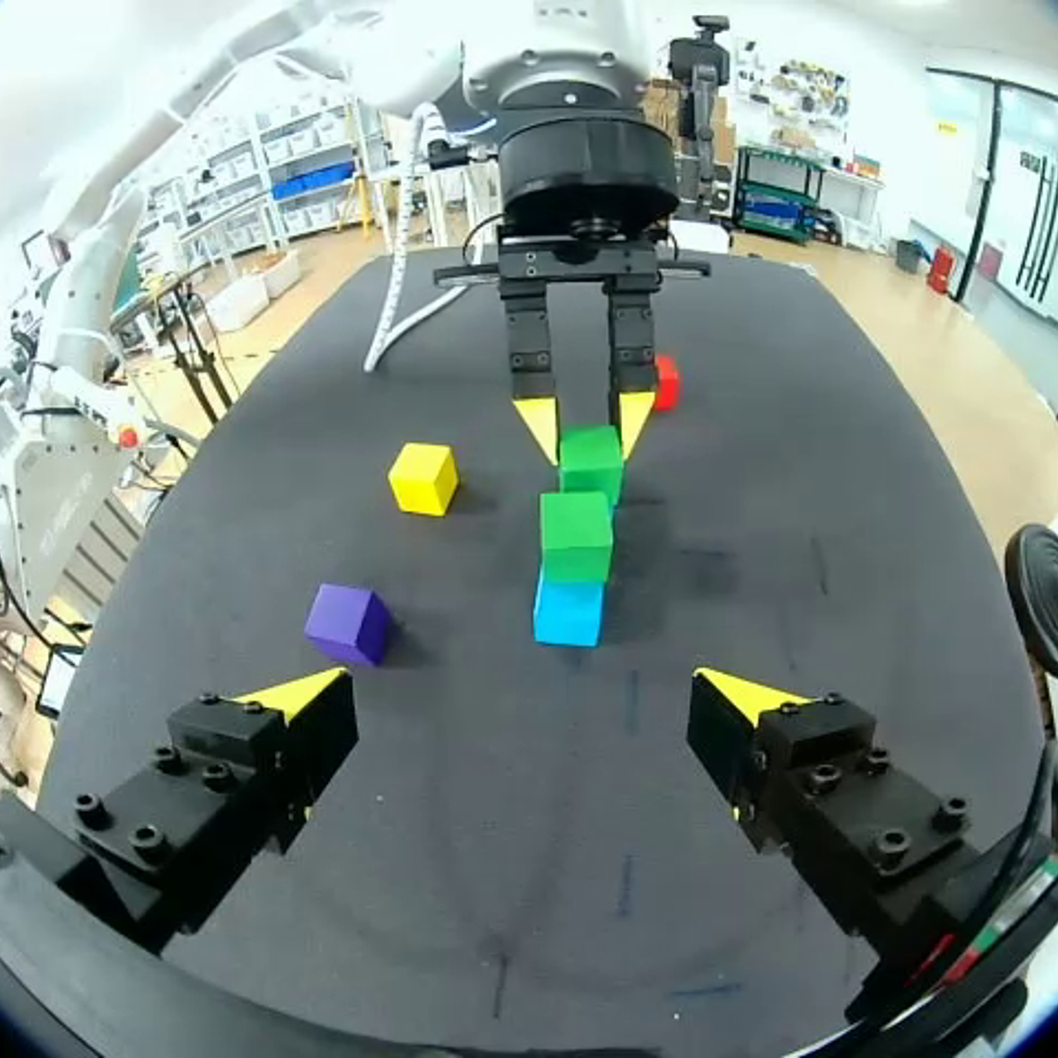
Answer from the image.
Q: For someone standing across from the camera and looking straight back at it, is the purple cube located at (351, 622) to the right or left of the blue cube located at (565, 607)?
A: right
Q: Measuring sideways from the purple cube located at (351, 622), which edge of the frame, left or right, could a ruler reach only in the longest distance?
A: right
